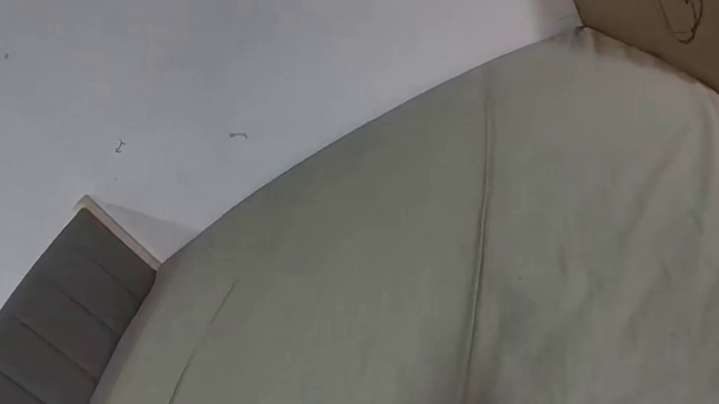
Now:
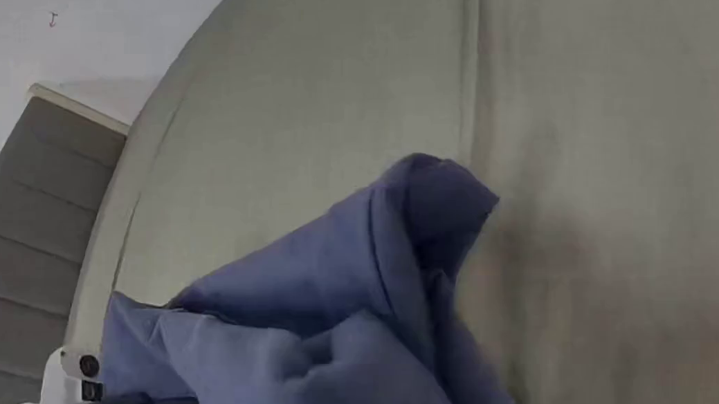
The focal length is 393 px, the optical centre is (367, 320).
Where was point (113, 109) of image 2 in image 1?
[149, 244]
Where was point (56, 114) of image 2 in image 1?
[99, 231]
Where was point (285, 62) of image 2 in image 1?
[339, 315]
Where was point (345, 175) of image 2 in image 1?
out of view
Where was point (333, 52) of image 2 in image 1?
[378, 329]
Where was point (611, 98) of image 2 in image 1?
out of view
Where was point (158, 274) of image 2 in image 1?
out of view
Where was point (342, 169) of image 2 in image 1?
out of view
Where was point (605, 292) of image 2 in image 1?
out of view
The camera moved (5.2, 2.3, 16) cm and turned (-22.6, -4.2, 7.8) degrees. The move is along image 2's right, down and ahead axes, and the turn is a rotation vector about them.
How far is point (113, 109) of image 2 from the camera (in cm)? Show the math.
Match in image 1: (149, 244)
Lens distortion: too large to triangulate
Estimated depth ≈ 96.1 cm
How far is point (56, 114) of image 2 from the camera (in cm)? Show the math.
Match in image 1: (99, 231)
Lens distortion: too large to triangulate
Estimated depth ≈ 83.1 cm
